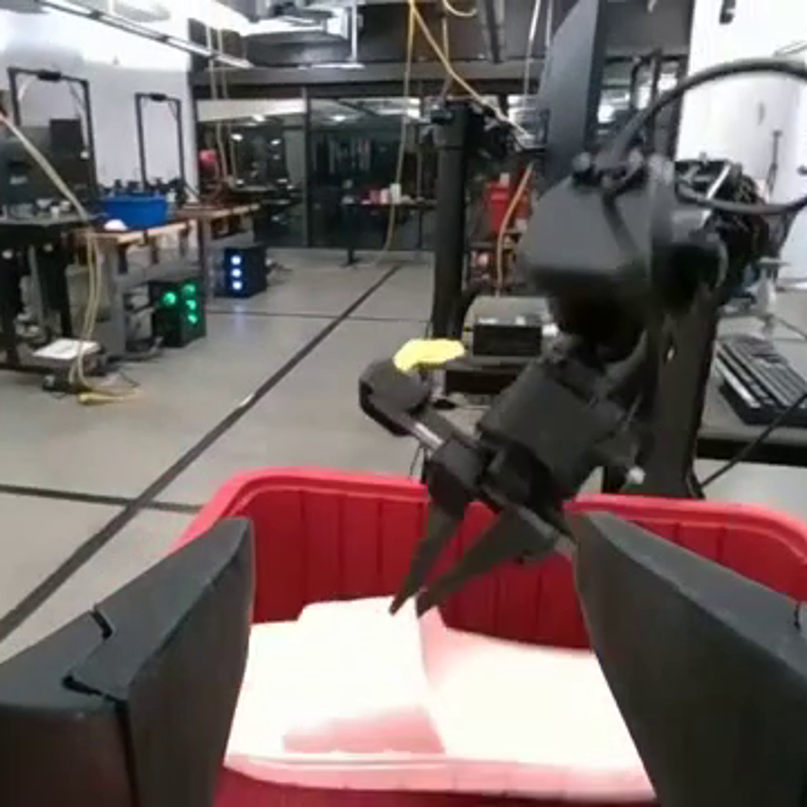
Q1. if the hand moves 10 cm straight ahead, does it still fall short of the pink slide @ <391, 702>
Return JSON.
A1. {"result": true}

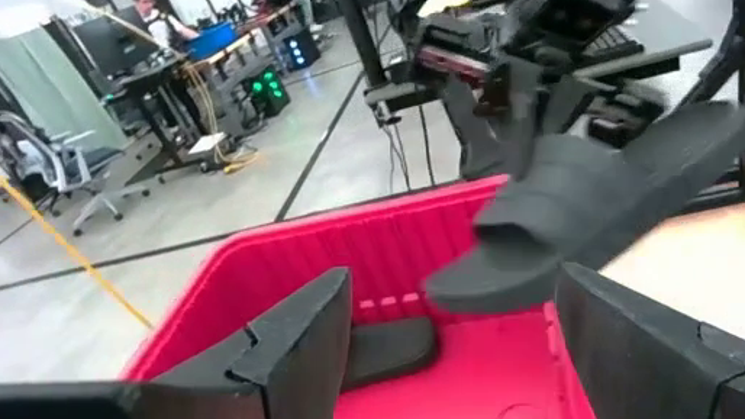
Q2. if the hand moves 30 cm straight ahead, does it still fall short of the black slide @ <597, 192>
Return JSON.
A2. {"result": false}

